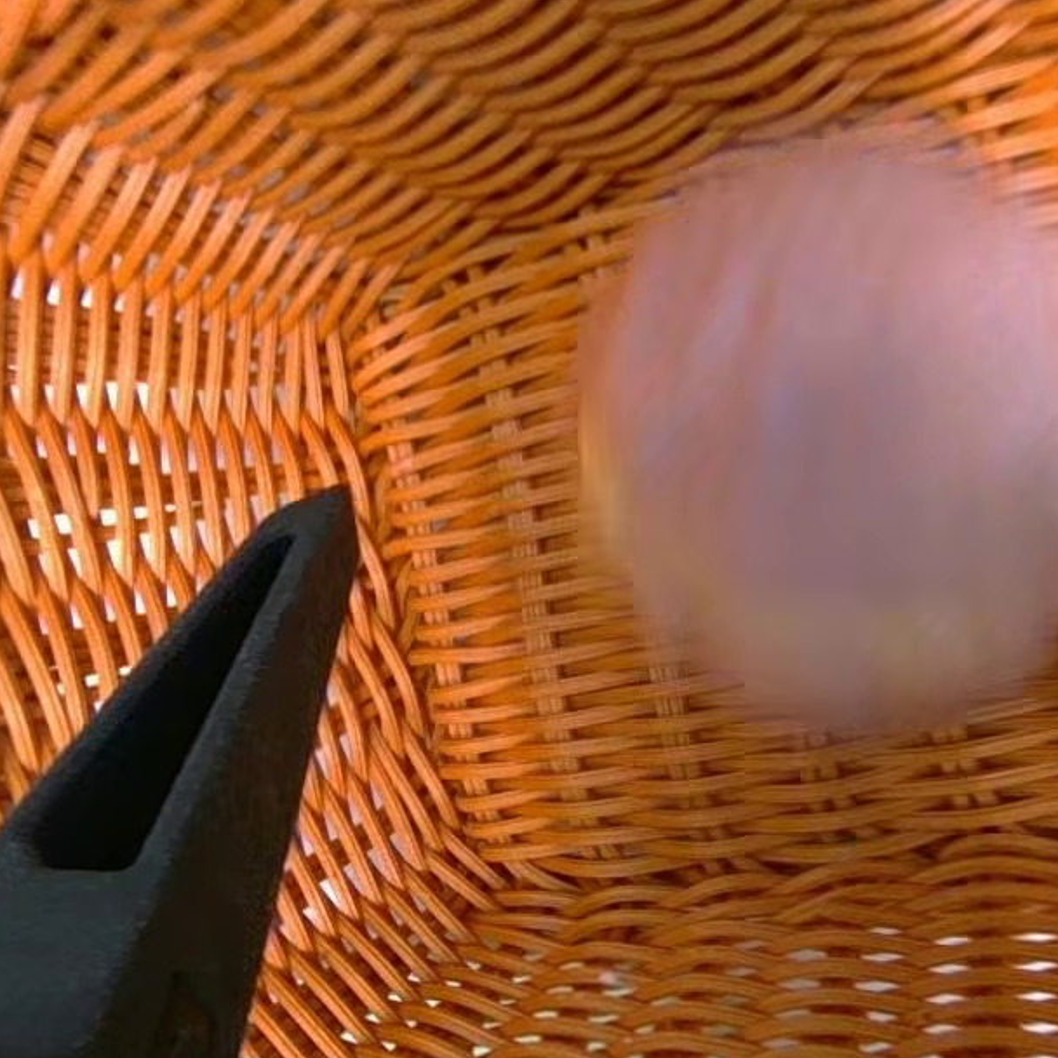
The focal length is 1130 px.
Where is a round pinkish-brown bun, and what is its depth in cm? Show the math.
Position in the image: (858, 434)
Endpoints: (695, 667), (1016, 191)
Span in the image = sqrt((1016 - 695)**2 + (667 - 191)**2) = 574 px
Real span ~ 9.3 cm
Distance = focal length * real span / span in the image = 1130 * 9.3 / 574 = 18.3 cm
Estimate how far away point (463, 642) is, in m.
0.219
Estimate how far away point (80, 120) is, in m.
0.162
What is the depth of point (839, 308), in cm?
17.6
